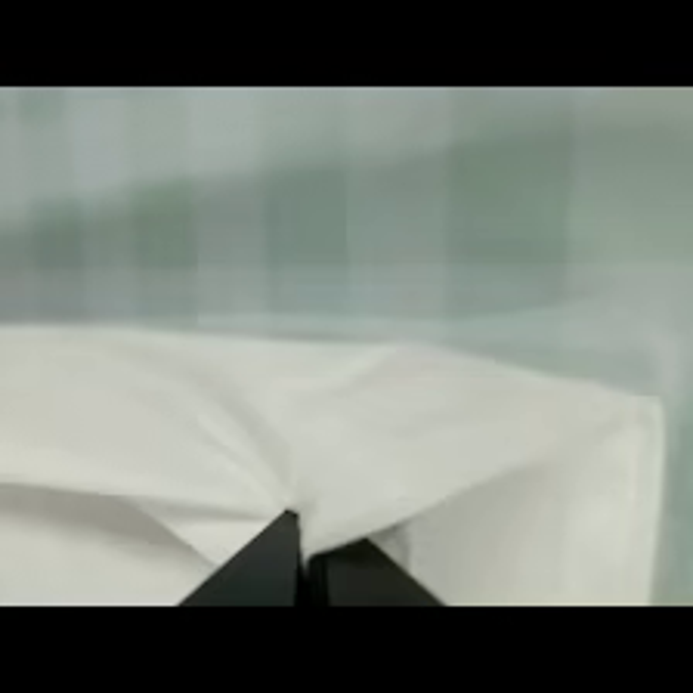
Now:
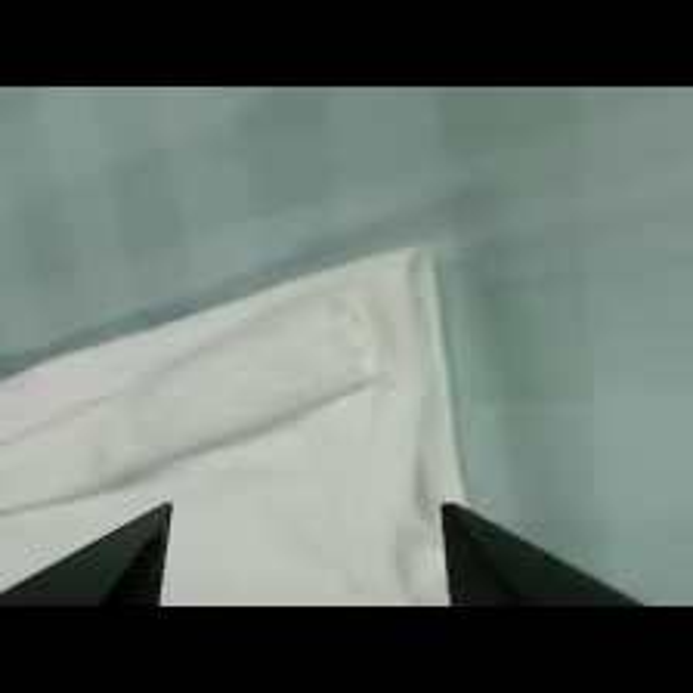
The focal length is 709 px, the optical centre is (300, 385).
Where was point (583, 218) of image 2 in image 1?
out of view
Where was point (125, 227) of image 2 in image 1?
[267, 249]
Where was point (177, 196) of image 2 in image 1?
[345, 232]
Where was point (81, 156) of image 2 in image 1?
[229, 161]
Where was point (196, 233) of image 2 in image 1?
[359, 277]
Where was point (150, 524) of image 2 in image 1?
on the gripper
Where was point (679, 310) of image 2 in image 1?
out of view
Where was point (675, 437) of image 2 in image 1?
out of view
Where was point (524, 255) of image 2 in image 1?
out of view
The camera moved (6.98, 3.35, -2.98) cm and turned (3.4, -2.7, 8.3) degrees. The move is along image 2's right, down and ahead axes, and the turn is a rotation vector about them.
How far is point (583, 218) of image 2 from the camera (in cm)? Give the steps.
Same point in image 1: out of view, so can't triangulate
Estimated depth ≈ 19.4 cm
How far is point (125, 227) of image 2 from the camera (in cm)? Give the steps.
Same point in image 1: (267, 249)
Lens distortion: small
Without the rotation = (267, 249) rotated by (-3.4, 2.7, -8.3) degrees = (284, 296)
Parallax in x = 284 − 125 = 159 px
Pixels from centre = 284 − 300 = -16 px
Depth = (focal length × move right − pixels from centre × move ahead) / parallax = (709 × 6.98 − (-16) × (-2.98)) / 159 = (4948.82 − 47.68) / 159 = 4901.14 / 159 = 30.8 cm
